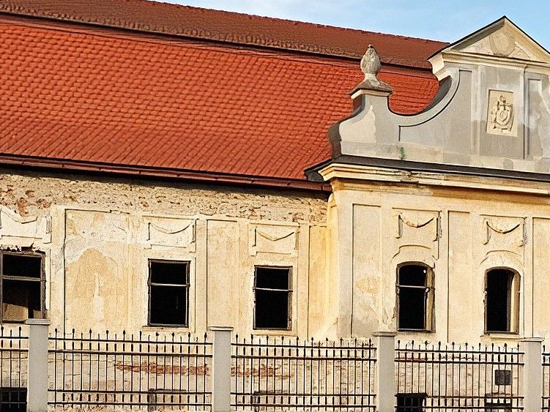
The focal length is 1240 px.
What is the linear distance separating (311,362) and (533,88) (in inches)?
302

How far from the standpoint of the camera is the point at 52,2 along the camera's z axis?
1098 inches

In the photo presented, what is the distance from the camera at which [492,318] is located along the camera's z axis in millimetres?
26167

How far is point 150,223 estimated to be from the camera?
24.6 metres

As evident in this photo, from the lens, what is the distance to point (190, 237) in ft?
81.3

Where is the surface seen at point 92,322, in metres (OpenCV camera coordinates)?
(-3.42, 2.22, 24.11)

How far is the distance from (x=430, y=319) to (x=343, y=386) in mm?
2785

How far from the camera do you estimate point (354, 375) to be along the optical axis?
22723 mm

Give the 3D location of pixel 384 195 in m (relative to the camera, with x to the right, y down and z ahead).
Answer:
(2.17, -0.21, 24.79)

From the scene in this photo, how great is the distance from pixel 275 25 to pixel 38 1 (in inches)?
219

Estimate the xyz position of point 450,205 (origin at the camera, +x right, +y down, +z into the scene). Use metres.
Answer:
(3.57, -0.03, 25.26)

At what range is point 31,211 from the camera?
78.6 feet

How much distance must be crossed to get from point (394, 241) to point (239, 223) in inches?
122

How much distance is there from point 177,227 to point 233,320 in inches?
84.2

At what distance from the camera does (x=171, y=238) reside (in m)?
24.7

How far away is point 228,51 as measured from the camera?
27.1m

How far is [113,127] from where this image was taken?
25.0 m

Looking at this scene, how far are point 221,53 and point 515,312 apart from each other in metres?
8.31
